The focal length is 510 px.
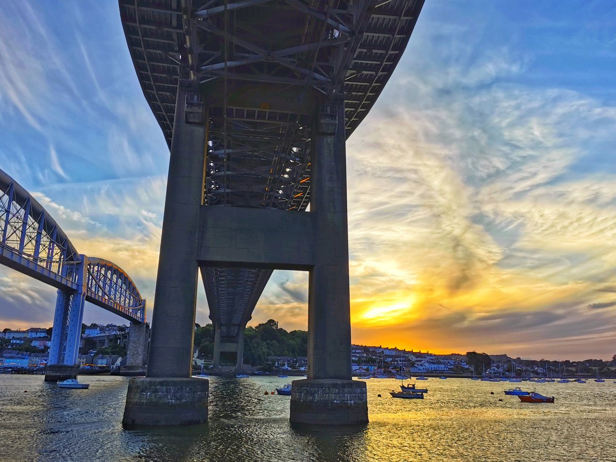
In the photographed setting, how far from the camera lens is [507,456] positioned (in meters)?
24.5

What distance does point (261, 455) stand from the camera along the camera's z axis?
2150 centimetres

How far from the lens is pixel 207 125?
108ft

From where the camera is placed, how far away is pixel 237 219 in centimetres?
3038

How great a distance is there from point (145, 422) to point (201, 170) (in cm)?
1440

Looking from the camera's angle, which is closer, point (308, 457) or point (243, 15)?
point (308, 457)

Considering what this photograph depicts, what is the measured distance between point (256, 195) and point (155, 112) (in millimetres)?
16943

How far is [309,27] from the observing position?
31672 millimetres

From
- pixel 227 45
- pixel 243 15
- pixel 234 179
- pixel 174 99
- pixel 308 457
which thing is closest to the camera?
pixel 308 457

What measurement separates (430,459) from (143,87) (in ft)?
99.5

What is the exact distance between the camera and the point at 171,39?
3138cm

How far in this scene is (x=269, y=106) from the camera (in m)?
33.8

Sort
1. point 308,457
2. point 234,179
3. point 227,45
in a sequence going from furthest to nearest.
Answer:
point 234,179, point 227,45, point 308,457

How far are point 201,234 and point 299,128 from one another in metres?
14.3

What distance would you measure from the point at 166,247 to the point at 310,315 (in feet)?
30.9

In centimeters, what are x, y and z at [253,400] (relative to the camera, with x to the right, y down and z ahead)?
(-621, 1940, 5800)

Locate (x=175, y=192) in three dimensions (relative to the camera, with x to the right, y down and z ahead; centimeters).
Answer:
(-779, -228, 2969)

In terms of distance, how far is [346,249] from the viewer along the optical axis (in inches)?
1198

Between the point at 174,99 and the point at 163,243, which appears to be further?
the point at 174,99

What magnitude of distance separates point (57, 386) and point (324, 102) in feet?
221

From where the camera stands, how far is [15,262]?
72.6 m

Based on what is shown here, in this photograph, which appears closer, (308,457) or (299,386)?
(308,457)

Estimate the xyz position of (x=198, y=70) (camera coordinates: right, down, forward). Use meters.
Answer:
(-6.41, -9.43, 29.73)
